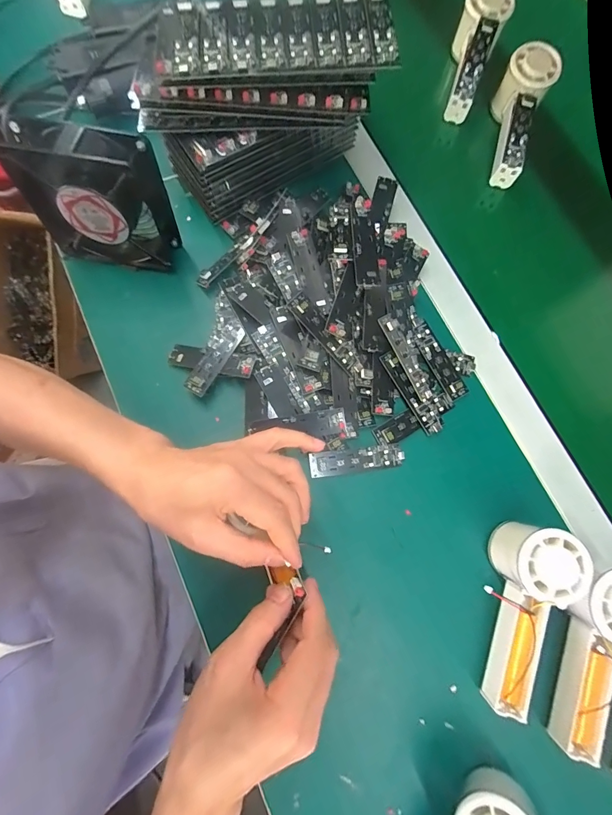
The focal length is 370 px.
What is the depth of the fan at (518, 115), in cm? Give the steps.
Endpoints: (546, 43), (490, 186)
Actual size ≈ 18.5 cm
Size in the image = sqrt((546 - 490)^2 + (186 - 43)^2) = 154 px
Distance = focal length * actual size / size in the image = 370 * 18.5 / 154 = 44.4 cm
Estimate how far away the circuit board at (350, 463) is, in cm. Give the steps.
Endpoints: (309, 466), (404, 453)
Actual size ≈ 9.3 cm
Size in the image = sqrt((404 - 309)^2 + (466 - 453)^2) = 96 px
Distance = focal length * actual size / size in the image = 370 * 9.3 / 96 = 35.8 cm
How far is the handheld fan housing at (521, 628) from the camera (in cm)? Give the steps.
Endpoints: (532, 525), (523, 724)
Actual size ≈ 16.4 cm
Size in the image = sqrt((532 - 523)^2 + (724 - 525)^2) = 199 px
Distance = focal length * actual size / size in the image = 370 * 16.4 / 199 = 30.5 cm
